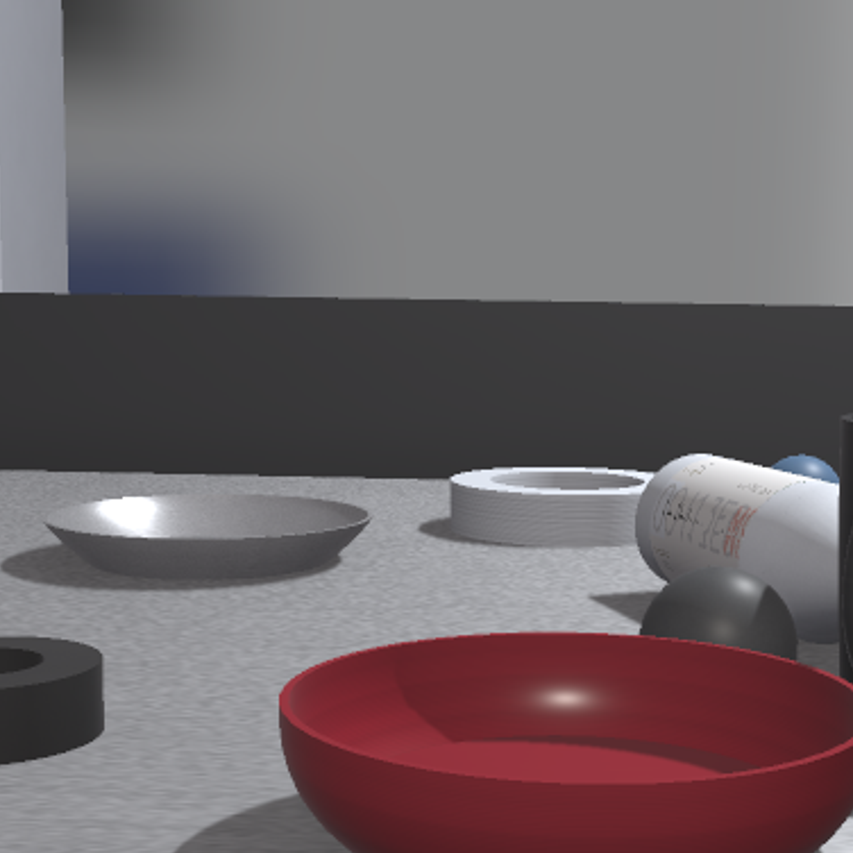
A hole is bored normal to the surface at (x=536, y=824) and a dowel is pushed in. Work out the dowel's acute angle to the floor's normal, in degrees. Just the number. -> 82
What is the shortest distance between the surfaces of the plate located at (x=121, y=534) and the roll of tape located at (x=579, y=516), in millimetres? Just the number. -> 61
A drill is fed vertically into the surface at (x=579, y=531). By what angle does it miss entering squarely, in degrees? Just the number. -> 90
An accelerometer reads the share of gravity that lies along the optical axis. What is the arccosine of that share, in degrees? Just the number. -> 85
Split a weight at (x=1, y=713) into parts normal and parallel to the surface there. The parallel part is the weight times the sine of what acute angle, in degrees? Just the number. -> 90
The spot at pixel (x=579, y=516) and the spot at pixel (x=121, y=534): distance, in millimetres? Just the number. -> 206
